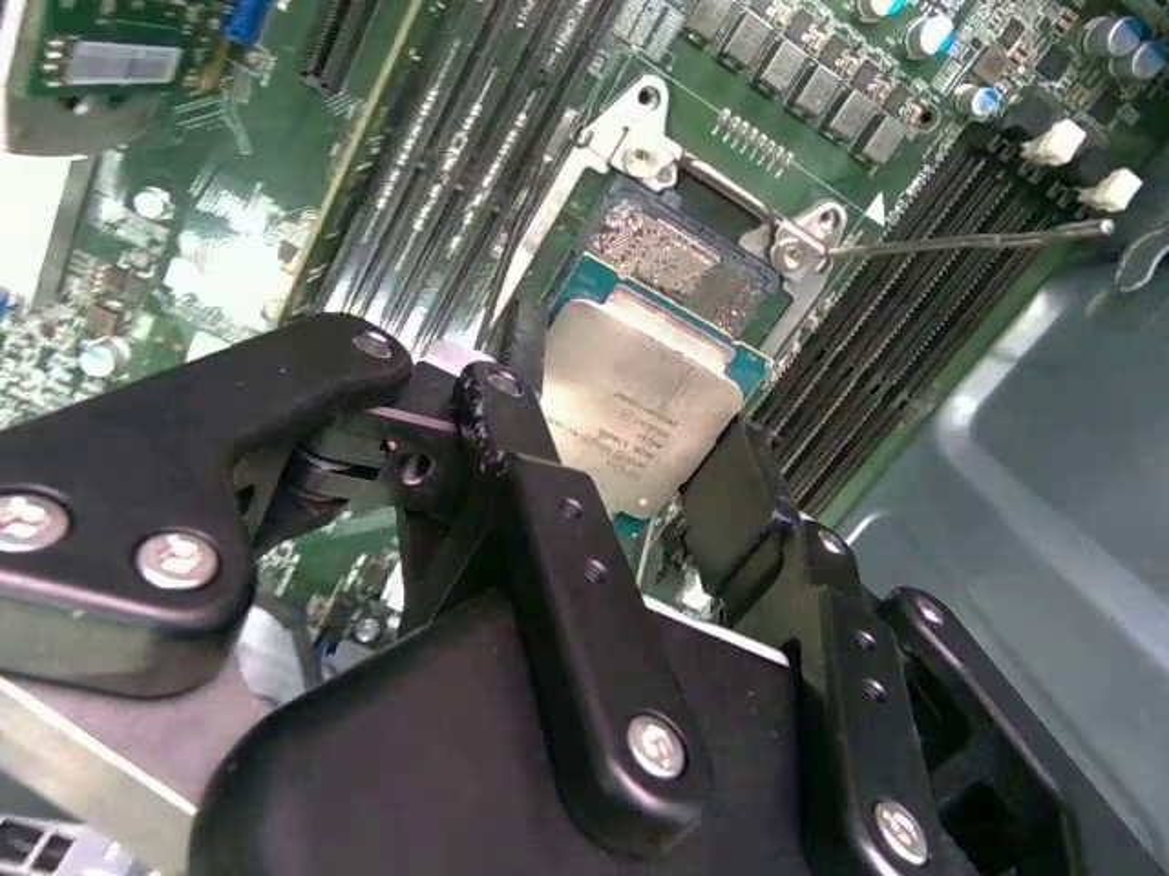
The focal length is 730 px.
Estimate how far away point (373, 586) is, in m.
0.23
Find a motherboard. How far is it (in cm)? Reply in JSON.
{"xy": [651, 168], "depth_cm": 17.6}
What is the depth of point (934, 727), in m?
0.10
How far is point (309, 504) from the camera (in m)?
0.10
